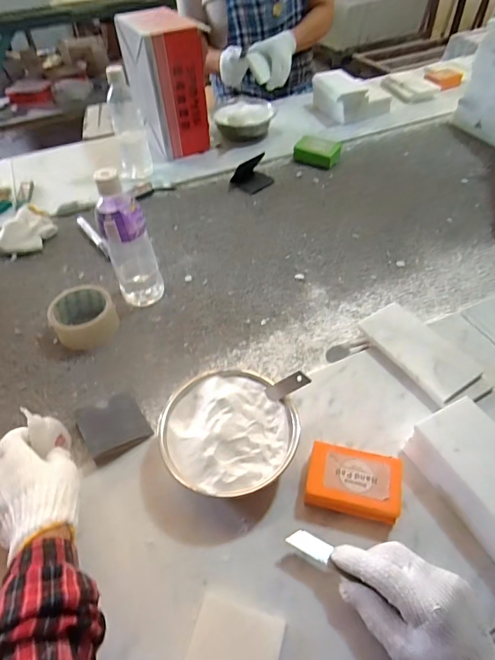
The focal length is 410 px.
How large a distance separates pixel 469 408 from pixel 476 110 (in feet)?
3.059

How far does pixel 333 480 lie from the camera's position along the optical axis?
412 millimetres

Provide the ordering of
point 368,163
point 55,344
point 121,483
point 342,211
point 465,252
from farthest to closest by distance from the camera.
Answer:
point 368,163 > point 342,211 > point 465,252 > point 55,344 > point 121,483

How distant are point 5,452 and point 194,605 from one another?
0.233 m

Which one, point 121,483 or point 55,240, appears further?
point 55,240

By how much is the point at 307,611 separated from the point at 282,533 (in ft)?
0.227

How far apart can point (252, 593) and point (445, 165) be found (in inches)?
37.47

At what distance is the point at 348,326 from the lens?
1.965 ft

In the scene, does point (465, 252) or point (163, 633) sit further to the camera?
point (465, 252)

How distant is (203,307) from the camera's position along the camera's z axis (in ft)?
2.091

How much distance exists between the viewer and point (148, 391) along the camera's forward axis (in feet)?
1.764

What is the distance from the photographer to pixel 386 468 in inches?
16.42

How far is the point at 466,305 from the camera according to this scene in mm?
627

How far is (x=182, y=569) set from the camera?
0.387m

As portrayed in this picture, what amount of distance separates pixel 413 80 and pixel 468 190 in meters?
0.516

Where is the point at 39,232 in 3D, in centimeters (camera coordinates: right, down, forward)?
(-38.8, -18.2, 75.8)

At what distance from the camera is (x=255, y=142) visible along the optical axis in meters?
1.018

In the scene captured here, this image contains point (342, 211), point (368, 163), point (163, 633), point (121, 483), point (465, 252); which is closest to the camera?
point (163, 633)

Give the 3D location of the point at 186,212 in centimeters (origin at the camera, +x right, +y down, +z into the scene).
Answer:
(-12.4, -23.9, 82.3)

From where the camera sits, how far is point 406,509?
1.377 ft

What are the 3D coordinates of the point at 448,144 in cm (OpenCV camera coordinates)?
(50.1, -46.3, 101.1)

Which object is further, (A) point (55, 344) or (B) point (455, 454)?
(A) point (55, 344)

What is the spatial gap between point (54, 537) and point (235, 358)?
0.309 metres
